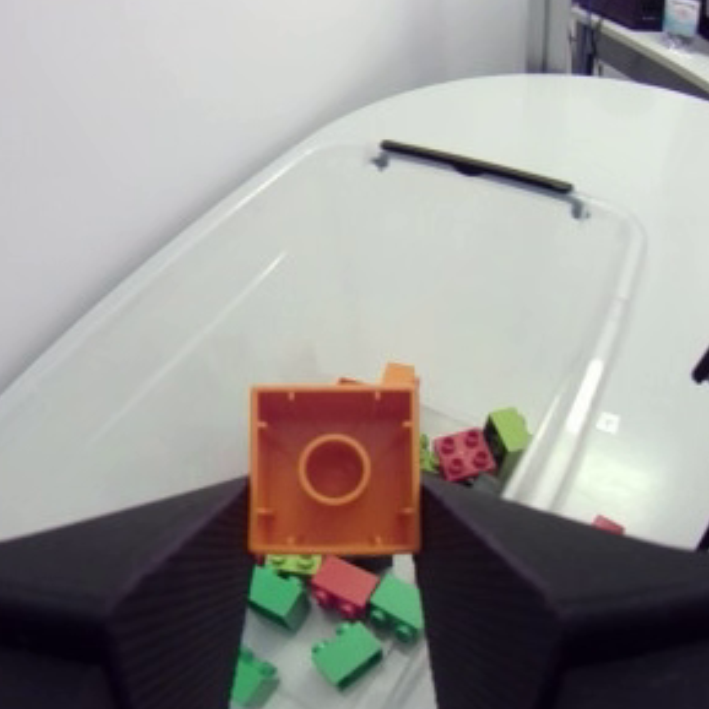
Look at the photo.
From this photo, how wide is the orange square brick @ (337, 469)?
~3.2 cm.

